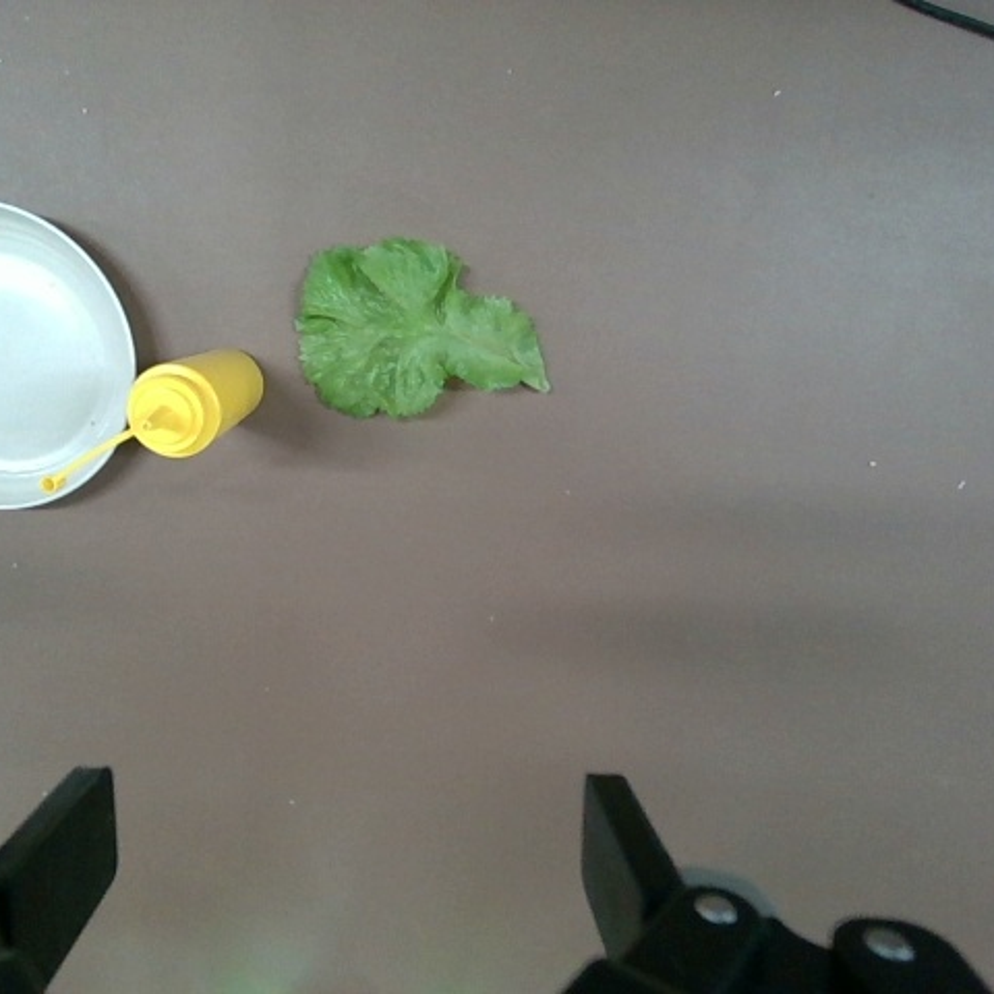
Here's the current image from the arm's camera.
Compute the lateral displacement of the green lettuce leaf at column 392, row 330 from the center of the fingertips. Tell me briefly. Best guess: 4 millimeters to the right.
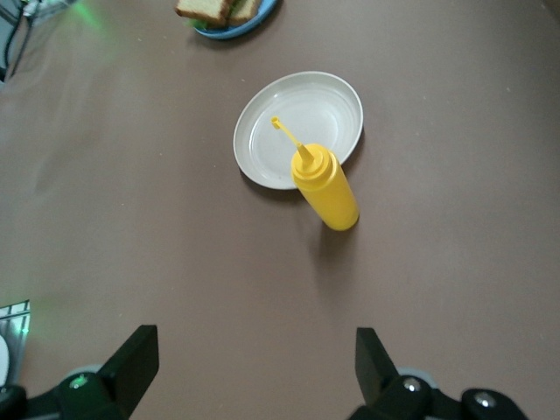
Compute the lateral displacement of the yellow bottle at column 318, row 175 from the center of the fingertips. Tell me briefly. Best guess: 45 millimeters to the right.
